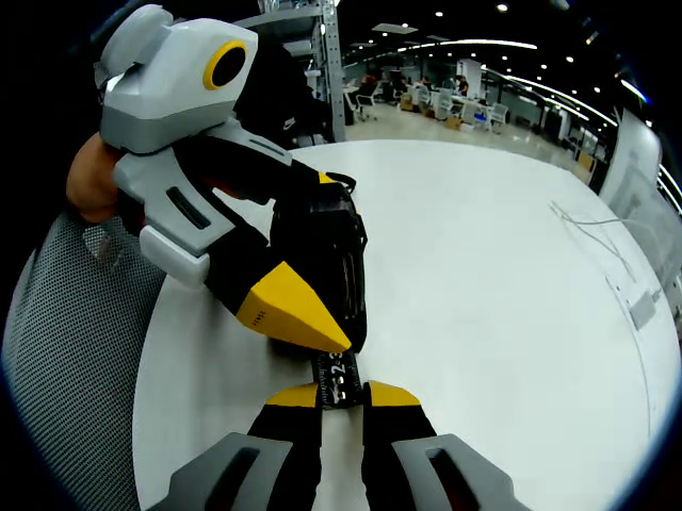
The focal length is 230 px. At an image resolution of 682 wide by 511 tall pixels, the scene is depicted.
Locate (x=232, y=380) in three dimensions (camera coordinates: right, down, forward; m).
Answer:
(-0.077, 0.076, 0.131)

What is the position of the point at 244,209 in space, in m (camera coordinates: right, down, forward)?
(-0.138, -0.088, 0.287)

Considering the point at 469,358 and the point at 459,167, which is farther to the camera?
the point at 459,167

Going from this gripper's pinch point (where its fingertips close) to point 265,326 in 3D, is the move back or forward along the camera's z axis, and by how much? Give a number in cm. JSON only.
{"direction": "back", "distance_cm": 3.7}

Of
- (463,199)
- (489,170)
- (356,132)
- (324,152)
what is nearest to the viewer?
(463,199)

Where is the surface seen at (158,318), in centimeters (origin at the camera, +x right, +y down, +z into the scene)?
(-18.5, 4.7, 16.7)

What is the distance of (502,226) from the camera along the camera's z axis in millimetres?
214

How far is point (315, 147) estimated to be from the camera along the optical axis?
0.434m

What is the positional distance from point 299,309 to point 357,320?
4.2 cm

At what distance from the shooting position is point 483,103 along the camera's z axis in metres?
2.706

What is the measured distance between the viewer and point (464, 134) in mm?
2717

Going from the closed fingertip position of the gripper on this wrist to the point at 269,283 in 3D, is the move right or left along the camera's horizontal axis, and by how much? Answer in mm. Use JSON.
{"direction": "left", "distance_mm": 32}

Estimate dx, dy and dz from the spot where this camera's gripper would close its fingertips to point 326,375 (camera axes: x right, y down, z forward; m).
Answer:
(-0.013, -0.006, -0.013)

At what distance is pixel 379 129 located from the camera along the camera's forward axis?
107.65 inches

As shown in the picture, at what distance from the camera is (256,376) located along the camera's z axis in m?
0.134

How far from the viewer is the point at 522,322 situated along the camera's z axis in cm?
13.4

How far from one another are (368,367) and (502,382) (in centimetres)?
9.5

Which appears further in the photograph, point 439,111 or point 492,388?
point 439,111

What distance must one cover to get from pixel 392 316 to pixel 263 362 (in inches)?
3.81

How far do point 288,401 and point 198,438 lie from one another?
4.02 inches

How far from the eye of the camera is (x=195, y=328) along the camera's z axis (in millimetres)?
160

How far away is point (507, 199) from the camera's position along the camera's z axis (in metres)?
0.255

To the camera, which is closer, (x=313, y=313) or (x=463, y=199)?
(x=313, y=313)

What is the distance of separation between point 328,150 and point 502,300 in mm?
402

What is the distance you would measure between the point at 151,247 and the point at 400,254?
0.182 m

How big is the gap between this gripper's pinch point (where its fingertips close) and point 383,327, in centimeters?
4.3

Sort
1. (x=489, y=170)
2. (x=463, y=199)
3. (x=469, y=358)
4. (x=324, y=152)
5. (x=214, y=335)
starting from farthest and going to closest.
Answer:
1. (x=324, y=152)
2. (x=489, y=170)
3. (x=463, y=199)
4. (x=214, y=335)
5. (x=469, y=358)
